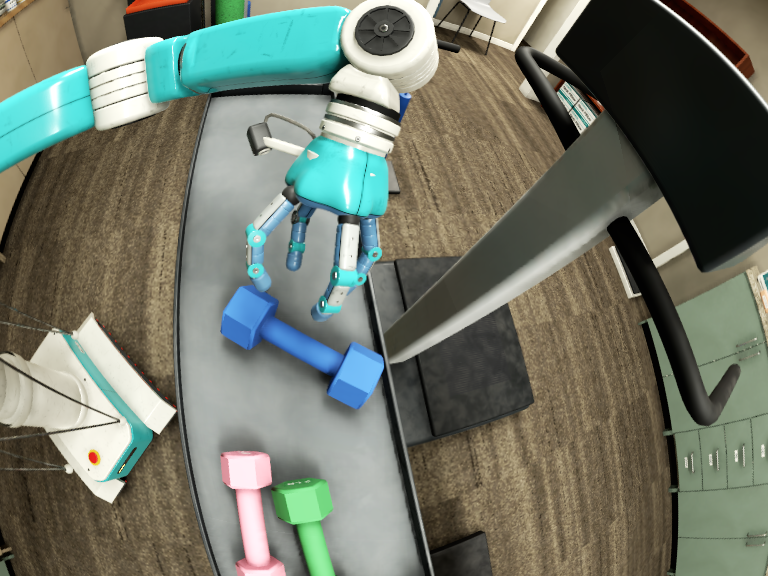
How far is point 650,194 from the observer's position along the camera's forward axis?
0.239m

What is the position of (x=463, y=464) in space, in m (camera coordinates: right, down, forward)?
(0.300, 0.666, 1.058)

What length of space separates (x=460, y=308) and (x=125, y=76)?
0.594m

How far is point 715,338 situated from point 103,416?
2.708 metres

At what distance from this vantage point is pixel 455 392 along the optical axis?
1.023 metres

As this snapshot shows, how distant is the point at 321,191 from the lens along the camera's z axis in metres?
0.211

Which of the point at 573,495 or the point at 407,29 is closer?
the point at 407,29

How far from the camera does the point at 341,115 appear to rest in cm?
20.1

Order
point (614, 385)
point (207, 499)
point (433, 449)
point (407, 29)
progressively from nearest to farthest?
point (407, 29) → point (207, 499) → point (433, 449) → point (614, 385)

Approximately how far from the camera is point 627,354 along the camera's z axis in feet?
5.033

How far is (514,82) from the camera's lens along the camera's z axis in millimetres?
2529

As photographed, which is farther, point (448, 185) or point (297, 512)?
point (448, 185)

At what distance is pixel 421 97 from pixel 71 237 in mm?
2180

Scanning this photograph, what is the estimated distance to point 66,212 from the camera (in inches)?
37.45

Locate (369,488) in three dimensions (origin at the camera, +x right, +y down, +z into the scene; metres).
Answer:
(-0.017, 0.240, 0.331)

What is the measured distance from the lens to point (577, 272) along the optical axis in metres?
1.642

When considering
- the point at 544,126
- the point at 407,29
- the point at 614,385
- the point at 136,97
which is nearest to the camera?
the point at 407,29

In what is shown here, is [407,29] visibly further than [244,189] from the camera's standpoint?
No

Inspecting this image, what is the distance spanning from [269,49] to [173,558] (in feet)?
4.419

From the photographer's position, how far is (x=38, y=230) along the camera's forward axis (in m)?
0.869

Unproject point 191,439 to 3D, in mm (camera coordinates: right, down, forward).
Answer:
(-223, 176, 296)

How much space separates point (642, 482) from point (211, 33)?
243.4cm

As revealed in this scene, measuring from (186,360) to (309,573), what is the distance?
28.7 centimetres
